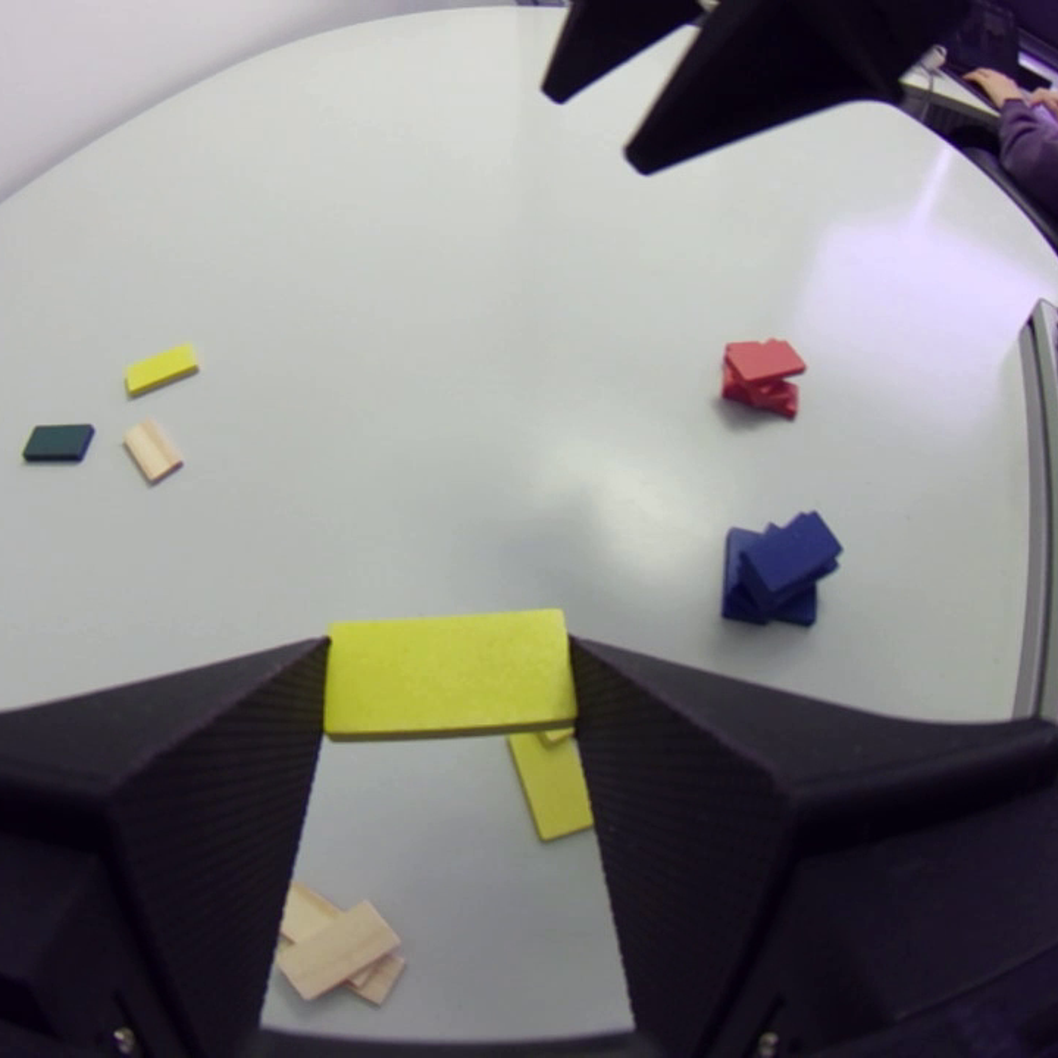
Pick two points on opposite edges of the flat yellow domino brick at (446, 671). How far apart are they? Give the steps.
Real size ≈ 2.5 cm
Edges: (443, 617), (450, 736)
Size in pixels = √((450 - 443)² + (736 - 617)²) = 119 px
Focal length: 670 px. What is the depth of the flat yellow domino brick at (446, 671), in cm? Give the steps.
Depth = focal length × real size / size in pixels = 670 × 2.5 / 119 = 14.1 cm
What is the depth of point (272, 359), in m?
0.353
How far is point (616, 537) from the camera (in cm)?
27.9
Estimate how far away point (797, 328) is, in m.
0.356
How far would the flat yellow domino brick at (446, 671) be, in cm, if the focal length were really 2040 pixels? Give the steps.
Depth = focal length × real size / size in pixels = 2040 × 2.5 / 119 = 42.9 cm
